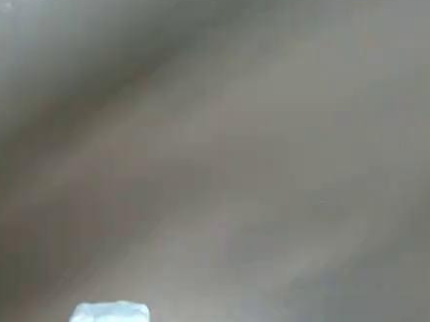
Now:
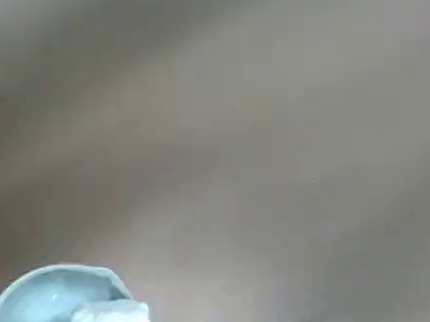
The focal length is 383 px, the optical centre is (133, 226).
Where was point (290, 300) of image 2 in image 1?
[304, 317]
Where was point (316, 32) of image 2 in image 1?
[314, 56]
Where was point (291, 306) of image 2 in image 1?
out of view
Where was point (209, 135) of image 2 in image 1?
[215, 159]
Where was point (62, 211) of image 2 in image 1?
[74, 238]
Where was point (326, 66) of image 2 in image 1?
[326, 87]
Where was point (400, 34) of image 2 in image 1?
[397, 54]
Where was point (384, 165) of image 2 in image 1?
[390, 180]
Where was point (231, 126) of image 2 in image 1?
[235, 149]
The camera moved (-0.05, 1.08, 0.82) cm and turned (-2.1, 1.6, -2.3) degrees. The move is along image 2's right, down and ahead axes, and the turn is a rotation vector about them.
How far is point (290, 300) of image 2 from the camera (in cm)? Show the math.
Match in image 1: (304, 317)
Lens distortion: small
Without the rotation = (304, 317) rotated by (2.1, -1.6, 2.3) degrees = (287, 308)
Shift in y = 308 - 300 = 8 px, too small to triangulate
Depth by eye ≈ 41.9 cm
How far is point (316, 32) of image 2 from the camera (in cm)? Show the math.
Match in image 1: (314, 56)
Lens distortion: small
Without the rotation = (314, 56) rotated by (2.1, -1.6, 2.3) degrees = (311, 49)
Shift in y = 49 - 32 = 17 px
Pixels from centre = 49 - 226 = -177 px
Depth = (focal length × move down - pixels from centre × move ahead) / shift = (383 × 1.08 - (-177) × 0.82) / 17 = (413.64 - (-145.14)) / 17 = 558.78 / 17 = 32.9 cm
